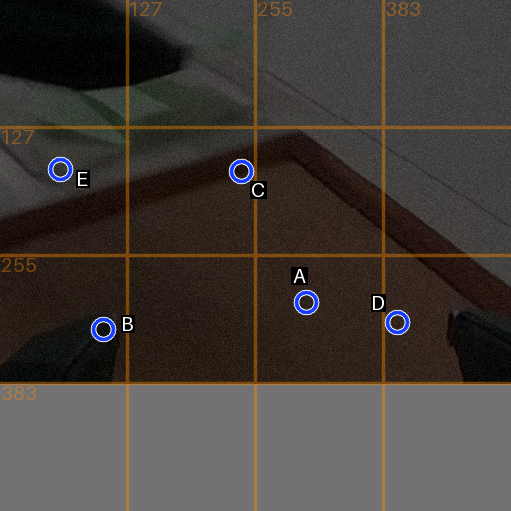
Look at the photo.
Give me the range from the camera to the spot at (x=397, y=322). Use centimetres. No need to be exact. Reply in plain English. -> It's 27 cm away.
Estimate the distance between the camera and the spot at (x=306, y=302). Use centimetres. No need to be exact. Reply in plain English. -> Approximately 28 cm.
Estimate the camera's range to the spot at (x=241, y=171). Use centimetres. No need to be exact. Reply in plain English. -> The spot at (x=241, y=171) sits about 35 cm away.
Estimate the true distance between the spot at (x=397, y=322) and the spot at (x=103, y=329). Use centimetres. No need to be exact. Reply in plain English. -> Approximately 20 cm.
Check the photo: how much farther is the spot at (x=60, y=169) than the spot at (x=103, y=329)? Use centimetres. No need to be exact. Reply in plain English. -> 26 cm farther.
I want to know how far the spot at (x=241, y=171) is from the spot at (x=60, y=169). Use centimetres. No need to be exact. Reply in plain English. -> Best guess: 9 cm.
